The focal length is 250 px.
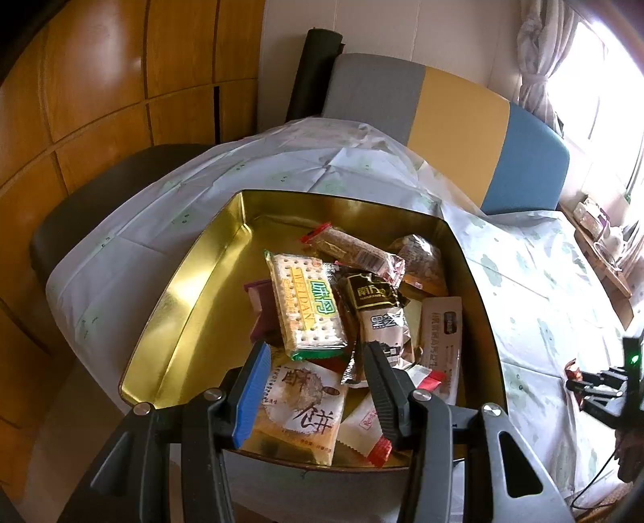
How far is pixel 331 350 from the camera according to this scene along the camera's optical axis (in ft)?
0.577

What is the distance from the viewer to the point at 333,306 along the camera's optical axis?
0.200m

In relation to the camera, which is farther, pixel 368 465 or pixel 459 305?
pixel 459 305

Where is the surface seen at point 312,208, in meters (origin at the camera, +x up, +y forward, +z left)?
(0.093, 0.308, 0.005)

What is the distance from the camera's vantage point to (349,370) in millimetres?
166

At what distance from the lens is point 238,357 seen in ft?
0.655

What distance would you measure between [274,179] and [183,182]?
184 mm

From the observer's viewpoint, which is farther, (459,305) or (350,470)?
(459,305)

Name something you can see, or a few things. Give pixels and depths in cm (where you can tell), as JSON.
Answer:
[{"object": "wooden cabinet", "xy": [101, 101]}, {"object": "white pastry pack", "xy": [302, 402], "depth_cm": 15.5}, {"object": "gold-lined tin", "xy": [189, 298], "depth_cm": 21.7}, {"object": "dark brown bar", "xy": [374, 298], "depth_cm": 19.5}, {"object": "green-edged cracker pack", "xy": [306, 306], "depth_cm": 18.9}]

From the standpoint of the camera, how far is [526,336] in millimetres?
243

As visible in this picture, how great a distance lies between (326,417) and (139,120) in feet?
3.258

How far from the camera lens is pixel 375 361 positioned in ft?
0.336

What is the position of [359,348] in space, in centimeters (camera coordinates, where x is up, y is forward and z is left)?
(-5.0, 17.7, -3.2)

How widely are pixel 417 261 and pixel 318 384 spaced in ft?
0.564

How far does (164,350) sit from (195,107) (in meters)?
1.078

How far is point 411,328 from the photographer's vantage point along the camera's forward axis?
230 millimetres

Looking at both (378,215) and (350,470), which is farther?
(378,215)

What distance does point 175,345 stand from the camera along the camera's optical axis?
0.194 meters
